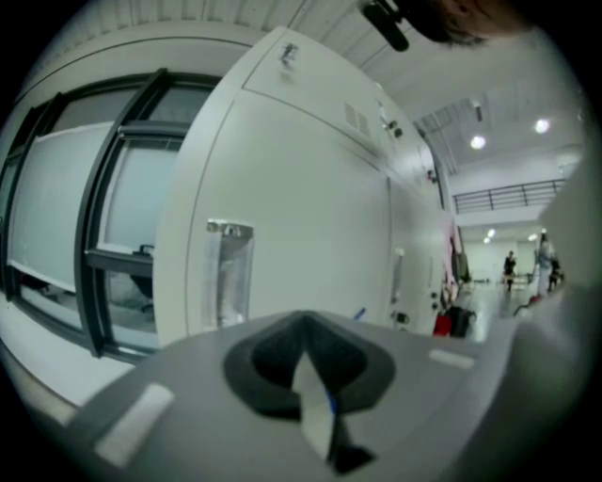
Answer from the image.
Prompt: Find out if the surface at (243, 233) is farther than 6 inches from the camera
Reply YES or NO.
Response: NO.

Prompt: So how far away from us is the surface at (278, 213) in this picture? Roughly is fine. Say it as you would aloud.
Response: Six inches.

Prompt: distance camera the surface at (349, 297)
Roughly is fine. Say it as you would aloud.
Response: Seven inches.

